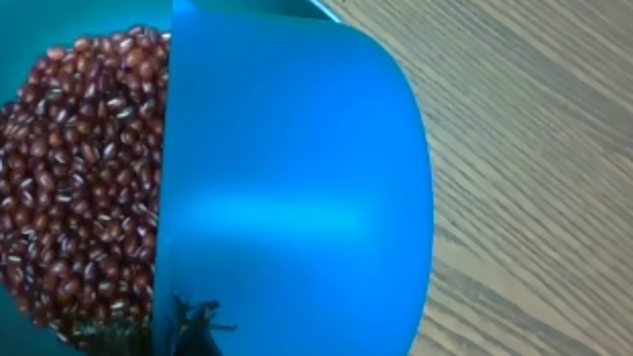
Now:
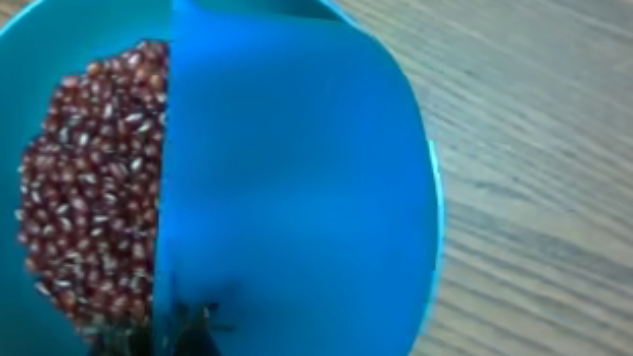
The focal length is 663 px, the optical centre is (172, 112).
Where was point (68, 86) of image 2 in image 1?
[52, 58]
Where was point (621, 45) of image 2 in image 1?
[565, 116]
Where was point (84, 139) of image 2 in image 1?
[61, 115]
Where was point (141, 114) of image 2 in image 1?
[123, 100]
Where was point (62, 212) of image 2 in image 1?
[25, 186]
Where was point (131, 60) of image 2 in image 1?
[122, 43]
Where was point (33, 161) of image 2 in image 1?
[2, 128]
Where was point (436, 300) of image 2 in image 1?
hidden
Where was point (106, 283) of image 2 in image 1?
[58, 265]
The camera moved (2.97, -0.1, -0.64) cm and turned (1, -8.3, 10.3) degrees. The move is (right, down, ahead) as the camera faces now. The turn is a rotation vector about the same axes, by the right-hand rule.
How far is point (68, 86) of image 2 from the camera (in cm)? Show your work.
Match in image 1: (52, 58)
Lens distortion: small
Without the rotation = (52, 58) rotated by (-1, 8.3, -10.3) degrees = (142, 84)
Parallax in x = 142 - 68 = 74 px
Pixels from centre = 142 - 172 = -30 px
Depth = (focal length * move right - pixels from centre * move ahead) / parallax = (663 * 2.97 - (-30) * (-0.64)) / 74 = (1969.11 - 19.2) / 74 = 1949.91 / 74 = 26.4 cm
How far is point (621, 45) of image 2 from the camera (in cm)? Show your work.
Match in image 1: (565, 116)
Lens distortion: small
Without the rotation = (565, 116) rotated by (-1, 8.3, -10.3) degrees = (702, 42)
Parallax in x = 702 - 621 = 81 px
Pixels from centre = 702 - 172 = 530 px
Depth = (focal length * move right - pixels from centre * move ahead) / parallax = (663 * 2.97 - 530 * (-0.64)) / 81 = (1969.11 - (-339.2)) / 81 = 2308.31 / 81 = 28.5 cm
